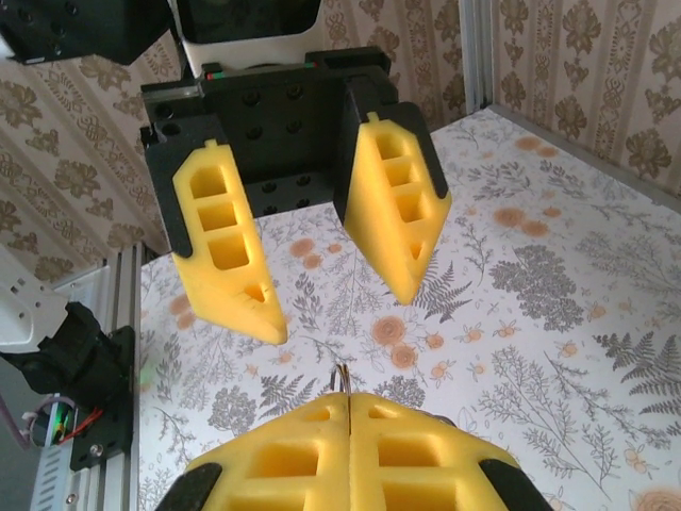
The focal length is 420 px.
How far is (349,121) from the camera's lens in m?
0.16

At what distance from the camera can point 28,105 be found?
0.60 m

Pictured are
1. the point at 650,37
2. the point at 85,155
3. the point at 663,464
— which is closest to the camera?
the point at 663,464

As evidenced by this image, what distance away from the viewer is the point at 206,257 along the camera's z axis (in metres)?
0.12

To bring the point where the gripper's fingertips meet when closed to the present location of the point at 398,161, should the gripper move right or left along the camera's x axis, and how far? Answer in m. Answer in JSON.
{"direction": "right", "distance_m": 0.018}

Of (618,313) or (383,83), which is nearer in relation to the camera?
(383,83)

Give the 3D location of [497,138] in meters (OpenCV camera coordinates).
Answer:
(0.265, -0.200, 0.711)

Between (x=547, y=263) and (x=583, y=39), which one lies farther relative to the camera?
(x=583, y=39)

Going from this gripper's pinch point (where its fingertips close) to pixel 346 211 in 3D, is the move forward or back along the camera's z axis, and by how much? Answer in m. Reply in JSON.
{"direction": "forward", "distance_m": 0.089}

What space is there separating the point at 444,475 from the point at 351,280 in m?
0.51

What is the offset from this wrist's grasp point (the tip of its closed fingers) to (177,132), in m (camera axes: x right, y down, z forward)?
(-0.057, -0.077, 0.046)

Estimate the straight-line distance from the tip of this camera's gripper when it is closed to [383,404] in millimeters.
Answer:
14

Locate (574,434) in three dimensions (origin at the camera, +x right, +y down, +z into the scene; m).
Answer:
(0.206, 0.161, 0.368)

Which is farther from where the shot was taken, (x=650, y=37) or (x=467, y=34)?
(x=467, y=34)

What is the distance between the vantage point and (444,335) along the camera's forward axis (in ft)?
1.55

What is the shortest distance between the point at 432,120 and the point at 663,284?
1.777 ft

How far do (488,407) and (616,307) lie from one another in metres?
0.18

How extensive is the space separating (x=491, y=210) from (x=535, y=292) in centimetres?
15.8

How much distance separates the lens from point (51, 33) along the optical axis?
0.614ft

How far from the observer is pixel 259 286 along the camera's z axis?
125 millimetres

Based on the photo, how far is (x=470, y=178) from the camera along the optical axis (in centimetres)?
65.7

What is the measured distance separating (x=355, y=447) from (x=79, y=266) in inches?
33.88

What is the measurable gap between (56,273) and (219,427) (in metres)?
0.52

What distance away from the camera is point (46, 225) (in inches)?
27.76

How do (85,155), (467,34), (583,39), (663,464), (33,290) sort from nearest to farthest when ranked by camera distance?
(663,464), (33,290), (583,39), (85,155), (467,34)

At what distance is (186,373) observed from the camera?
53.6 centimetres

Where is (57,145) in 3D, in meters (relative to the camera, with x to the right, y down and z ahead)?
(-0.446, -0.171, 0.641)
